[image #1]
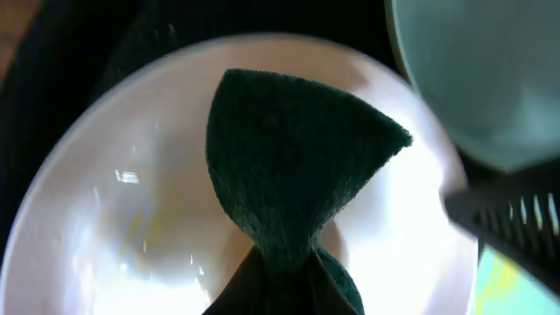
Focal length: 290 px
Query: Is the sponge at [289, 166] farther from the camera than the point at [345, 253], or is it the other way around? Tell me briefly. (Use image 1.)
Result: The point at [345, 253], by depth.
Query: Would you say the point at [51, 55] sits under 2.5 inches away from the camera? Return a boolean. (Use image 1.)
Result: false
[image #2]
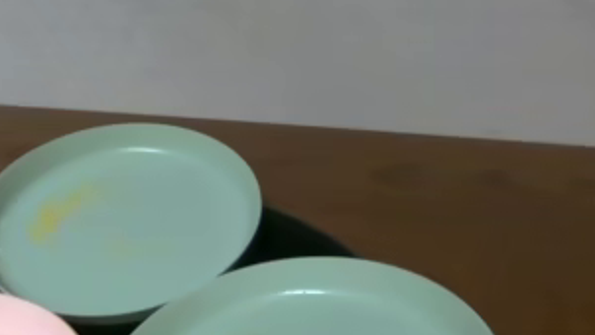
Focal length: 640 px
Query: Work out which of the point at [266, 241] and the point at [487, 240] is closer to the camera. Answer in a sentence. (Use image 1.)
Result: The point at [266, 241] is closer.
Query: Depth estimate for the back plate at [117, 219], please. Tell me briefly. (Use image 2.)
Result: 16.4 inches, roughly.
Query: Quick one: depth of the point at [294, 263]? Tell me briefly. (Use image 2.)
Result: About 14.0 inches.
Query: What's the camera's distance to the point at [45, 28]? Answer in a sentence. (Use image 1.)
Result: It's about 4.1 inches away.
